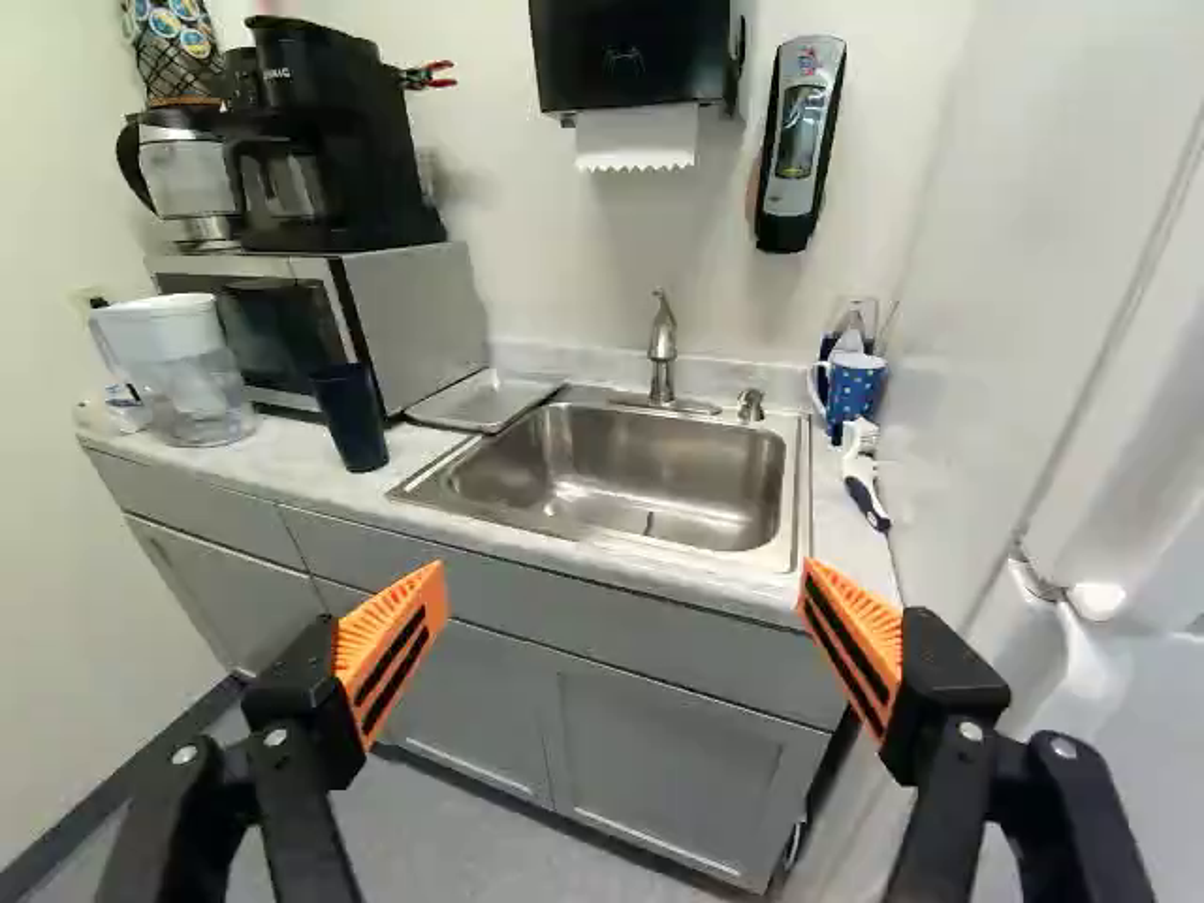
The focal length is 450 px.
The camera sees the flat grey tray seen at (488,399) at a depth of 102.3 centimetres.
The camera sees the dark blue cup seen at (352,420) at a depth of 70.5 centimetres.
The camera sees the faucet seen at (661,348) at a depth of 91.9 centimetres.
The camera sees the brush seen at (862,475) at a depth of 70.2 centimetres.
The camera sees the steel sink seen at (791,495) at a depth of 67.9 centimetres.
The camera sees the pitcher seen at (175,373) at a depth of 75.9 centimetres.
